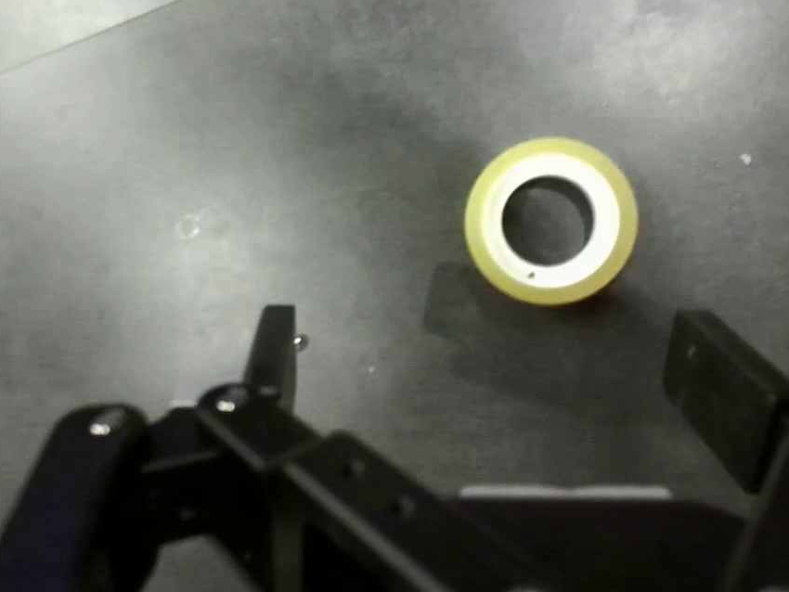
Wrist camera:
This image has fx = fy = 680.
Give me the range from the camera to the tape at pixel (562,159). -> Approximately 0.189 meters.
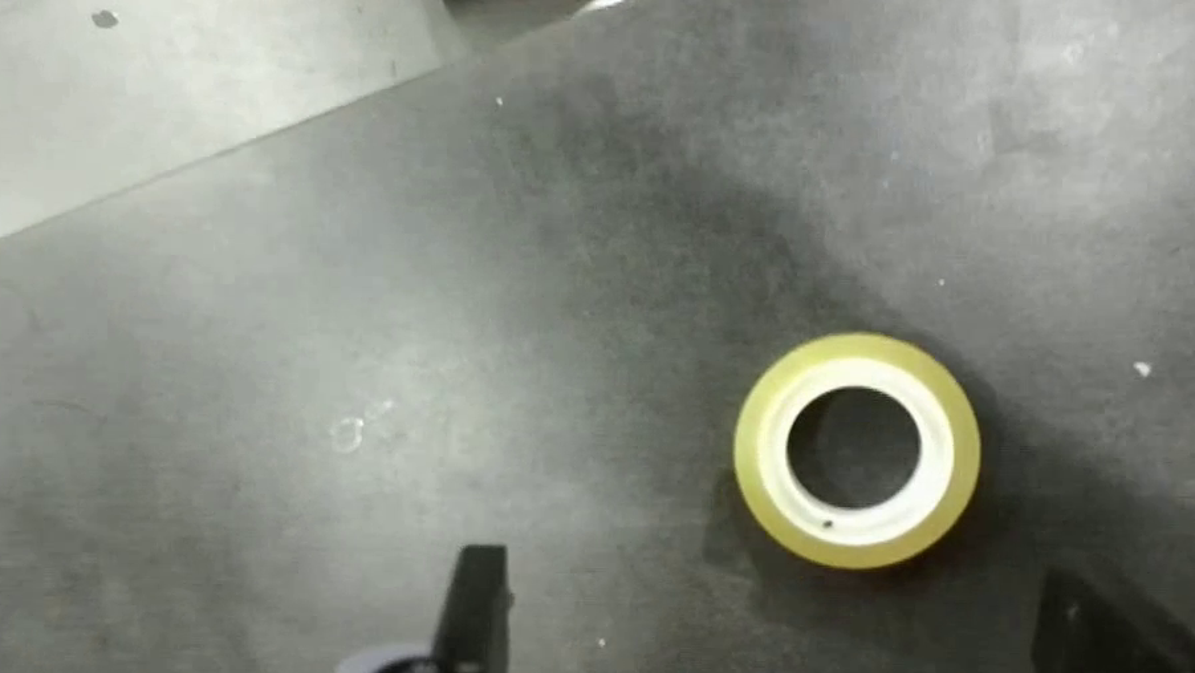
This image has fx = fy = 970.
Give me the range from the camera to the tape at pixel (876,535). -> Approximately 0.191 meters.
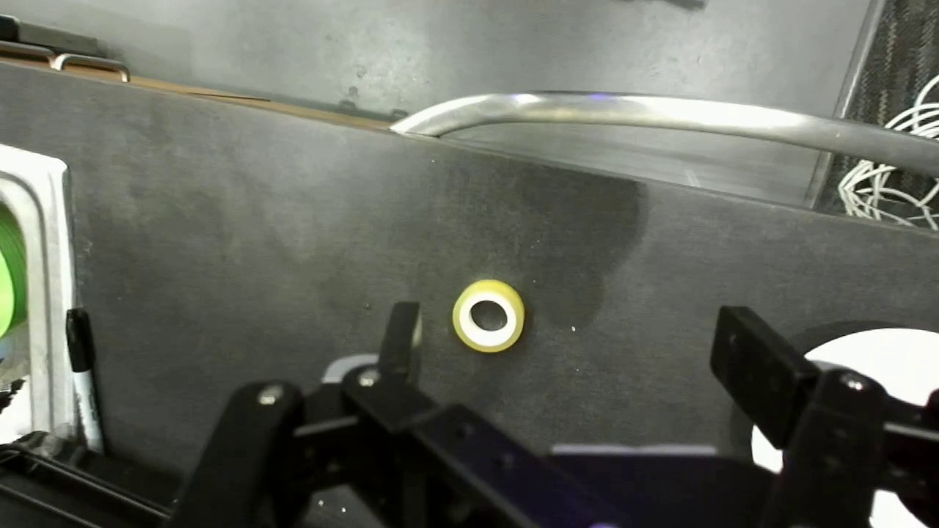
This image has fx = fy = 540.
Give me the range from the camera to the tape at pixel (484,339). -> Approximately 0.353 meters.
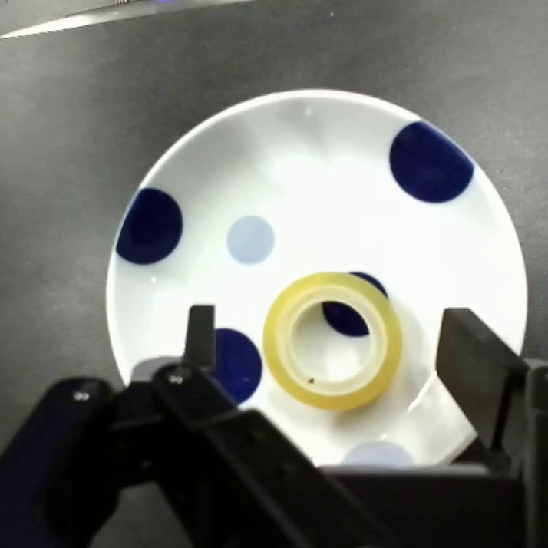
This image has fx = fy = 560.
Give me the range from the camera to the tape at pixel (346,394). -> Approximately 0.190 meters.
